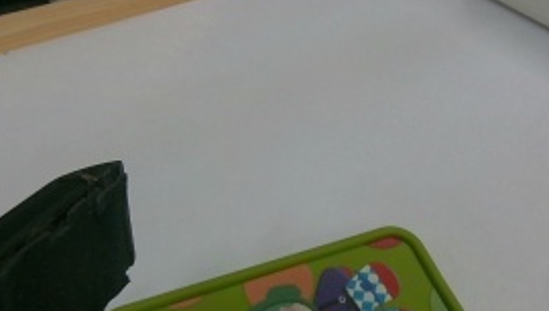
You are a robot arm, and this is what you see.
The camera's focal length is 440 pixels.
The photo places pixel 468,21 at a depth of 36.5 centimetres.
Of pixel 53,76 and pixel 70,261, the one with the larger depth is pixel 53,76.
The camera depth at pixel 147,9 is 41.1 centimetres.
